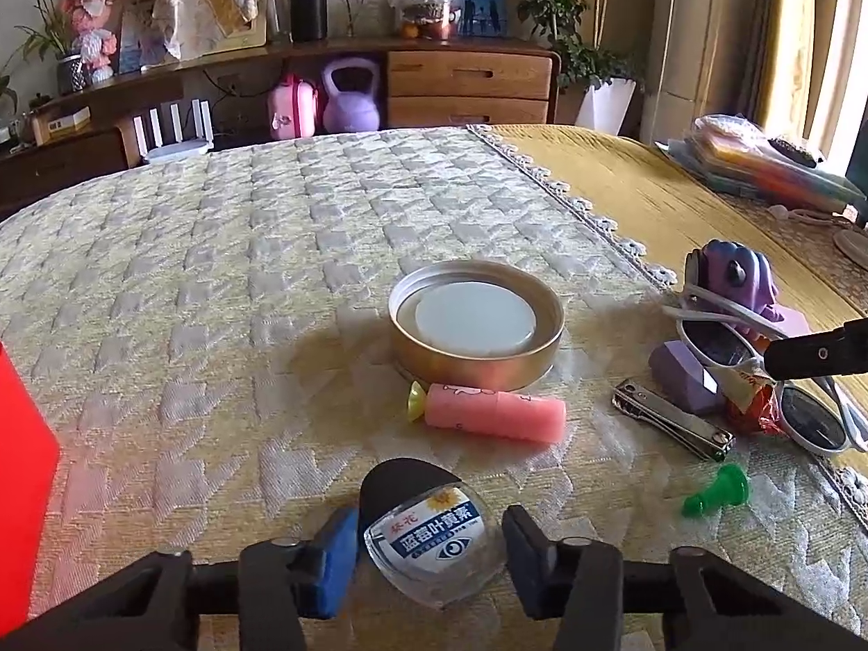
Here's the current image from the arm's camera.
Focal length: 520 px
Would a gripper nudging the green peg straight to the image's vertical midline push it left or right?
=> left
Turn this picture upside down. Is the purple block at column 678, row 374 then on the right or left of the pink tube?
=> left
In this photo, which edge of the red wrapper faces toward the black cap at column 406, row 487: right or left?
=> left
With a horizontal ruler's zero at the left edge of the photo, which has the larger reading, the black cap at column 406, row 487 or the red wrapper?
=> the red wrapper
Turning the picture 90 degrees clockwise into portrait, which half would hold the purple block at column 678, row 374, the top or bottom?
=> bottom
